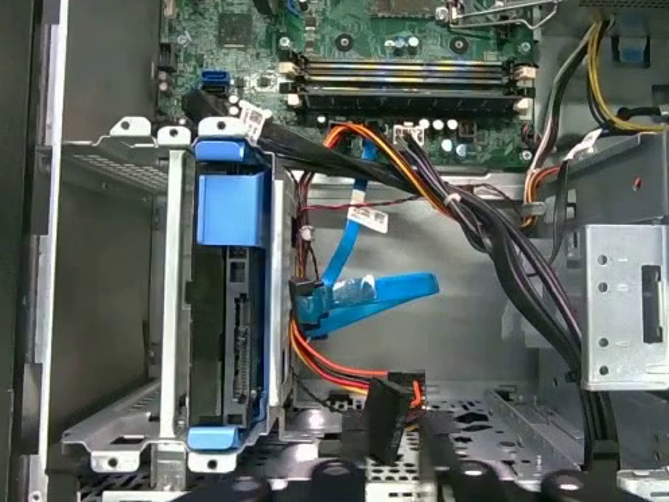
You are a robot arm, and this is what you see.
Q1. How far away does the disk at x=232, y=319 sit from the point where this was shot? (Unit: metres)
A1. 0.205 m

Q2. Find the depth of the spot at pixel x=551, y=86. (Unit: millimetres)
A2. 345 mm

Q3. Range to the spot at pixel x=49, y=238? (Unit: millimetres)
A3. 192 mm

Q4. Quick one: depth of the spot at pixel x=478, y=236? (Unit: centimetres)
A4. 27.9 cm

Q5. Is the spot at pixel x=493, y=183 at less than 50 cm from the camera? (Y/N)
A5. Y

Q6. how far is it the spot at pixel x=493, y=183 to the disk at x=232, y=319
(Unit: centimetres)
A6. 21.3 cm

